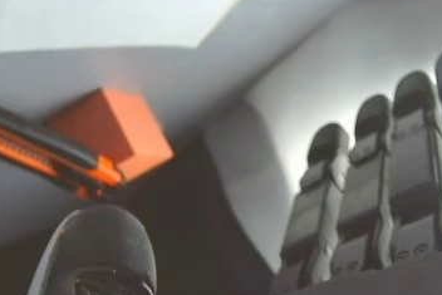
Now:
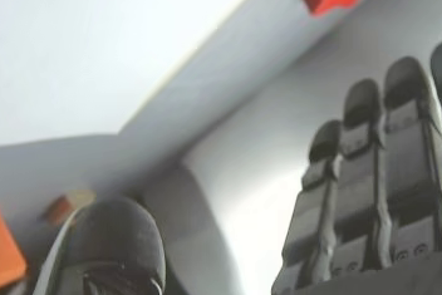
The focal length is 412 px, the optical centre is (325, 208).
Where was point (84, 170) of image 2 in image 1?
[157, 93]
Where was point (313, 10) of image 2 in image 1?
out of view
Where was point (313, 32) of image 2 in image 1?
out of view
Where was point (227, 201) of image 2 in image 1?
[292, 138]
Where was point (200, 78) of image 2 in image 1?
out of view
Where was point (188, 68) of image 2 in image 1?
out of view
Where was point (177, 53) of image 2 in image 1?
out of view
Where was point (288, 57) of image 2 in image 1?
out of view
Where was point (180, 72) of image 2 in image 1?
out of view
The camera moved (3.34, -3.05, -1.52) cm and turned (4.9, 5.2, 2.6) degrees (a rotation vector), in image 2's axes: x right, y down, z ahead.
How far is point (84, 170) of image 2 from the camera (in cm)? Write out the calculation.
Same point in image 1: (157, 93)
Lens distortion: small
Corrected for the turn = (157, 93) rotated by (-4.9, -5.2, -2.6) degrees = (111, 135)
Parallax in y = 135 − 170 = -35 px
Pixels from centre = 135 − 208 = -73 px
Depth = (focal length × move down − pixels from centre × move ahead) ÷ parallax = (412 × (-3.05) − (-73) × (-1.52)) ÷ (-35) = (-1256.6 − 110.96) ÷ (-35) = -1367.56 ÷ (-35) = 39.1 cm
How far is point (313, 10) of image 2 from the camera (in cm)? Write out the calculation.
Same point in image 1: out of view, so can't triangulate
Estimated depth ≈ 30.2 cm
